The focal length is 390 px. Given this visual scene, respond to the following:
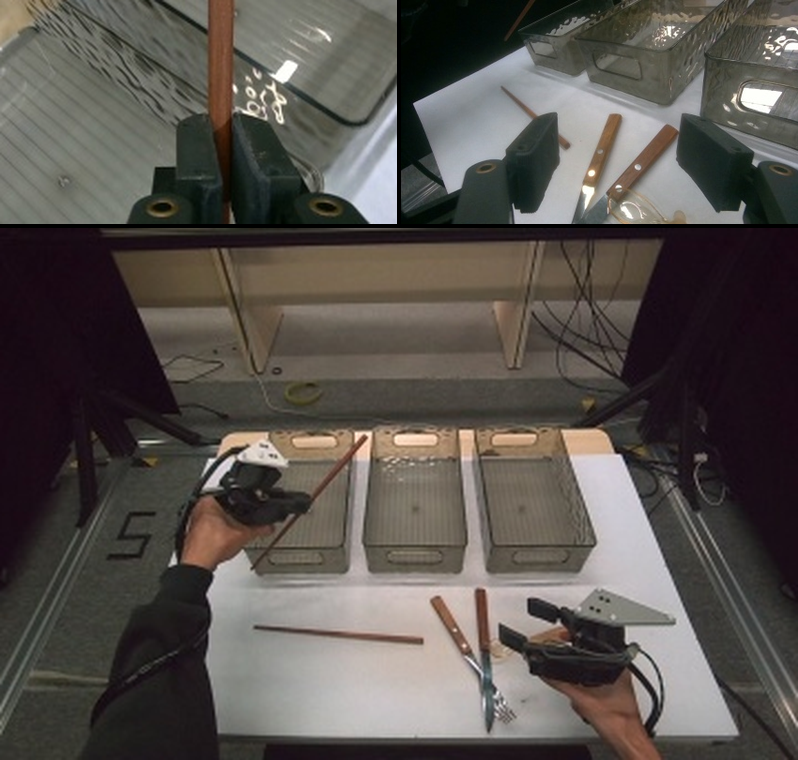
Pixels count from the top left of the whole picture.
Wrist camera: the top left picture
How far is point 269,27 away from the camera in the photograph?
31.0 cm

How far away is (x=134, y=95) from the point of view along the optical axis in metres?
0.270

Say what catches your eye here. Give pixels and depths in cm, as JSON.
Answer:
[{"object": "thin brown wooden chopstick", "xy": [221, 40], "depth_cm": 9.2}]

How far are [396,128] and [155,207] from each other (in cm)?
24.3

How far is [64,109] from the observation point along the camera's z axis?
280 millimetres

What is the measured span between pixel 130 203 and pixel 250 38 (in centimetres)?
15.6

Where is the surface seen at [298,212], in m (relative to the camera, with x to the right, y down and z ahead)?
(0.017, 0.017, 0.067)

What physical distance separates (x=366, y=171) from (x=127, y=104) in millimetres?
169

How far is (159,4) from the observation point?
0.227 m

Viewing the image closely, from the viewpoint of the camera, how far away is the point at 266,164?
77 mm

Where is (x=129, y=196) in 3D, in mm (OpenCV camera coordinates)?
(-45, 54, 247)

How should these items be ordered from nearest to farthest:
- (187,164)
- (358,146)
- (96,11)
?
(187,164)
(358,146)
(96,11)

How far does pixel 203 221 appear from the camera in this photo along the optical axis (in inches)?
2.92

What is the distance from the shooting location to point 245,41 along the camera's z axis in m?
0.304

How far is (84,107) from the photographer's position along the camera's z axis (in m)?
0.280

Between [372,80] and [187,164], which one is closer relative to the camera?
[187,164]

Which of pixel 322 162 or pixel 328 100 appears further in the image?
pixel 328 100

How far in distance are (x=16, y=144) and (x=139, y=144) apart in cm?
8.7
